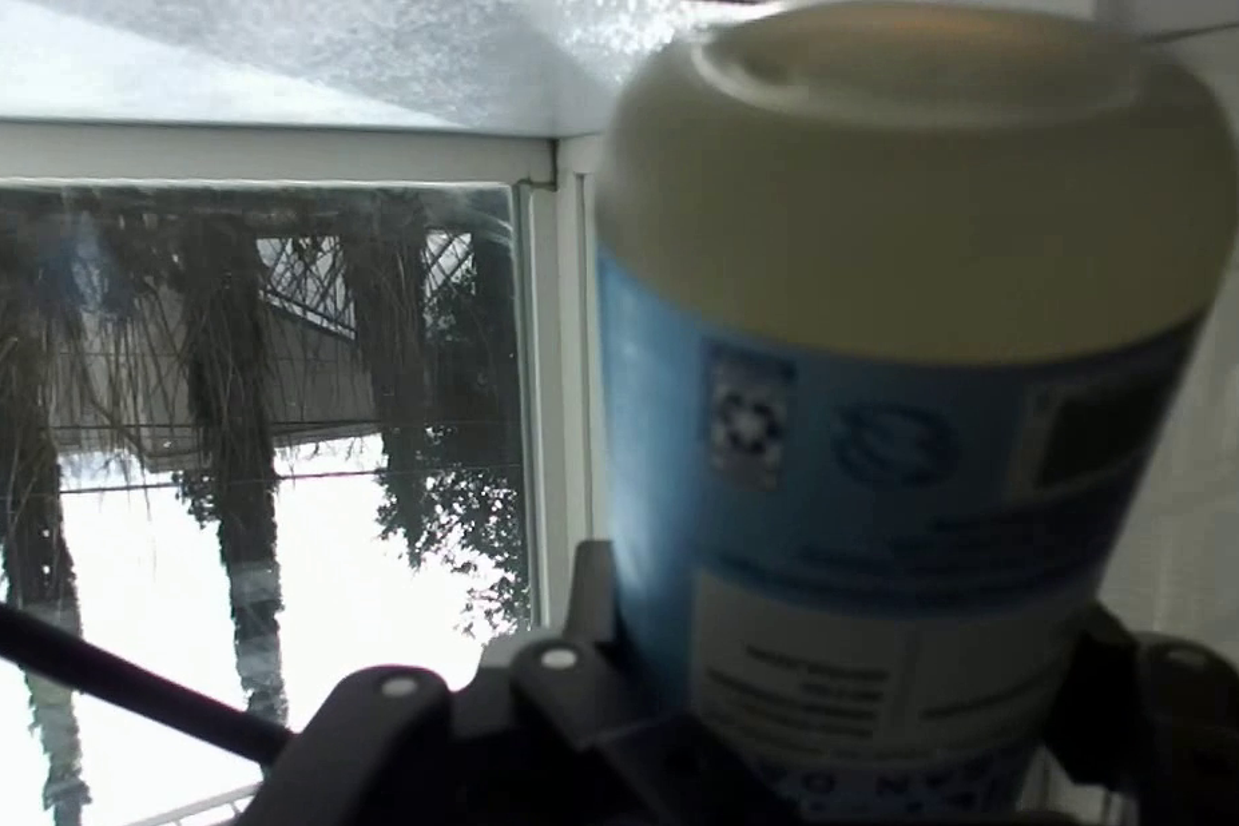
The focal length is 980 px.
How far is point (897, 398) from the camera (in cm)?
8.9
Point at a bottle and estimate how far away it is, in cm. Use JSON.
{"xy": [916, 202], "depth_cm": 8.6}
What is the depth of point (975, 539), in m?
0.10
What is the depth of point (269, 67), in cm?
28.3
